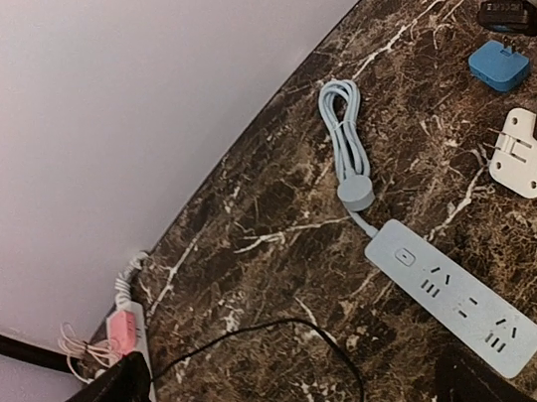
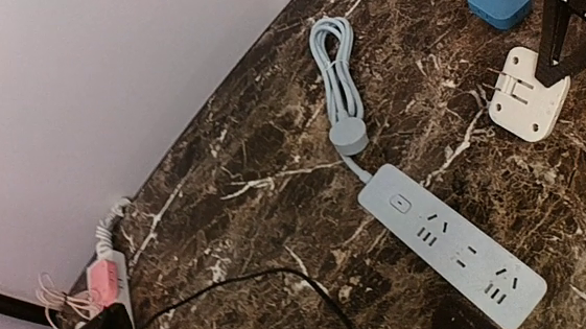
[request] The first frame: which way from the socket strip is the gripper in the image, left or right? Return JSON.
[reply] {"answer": "left"}
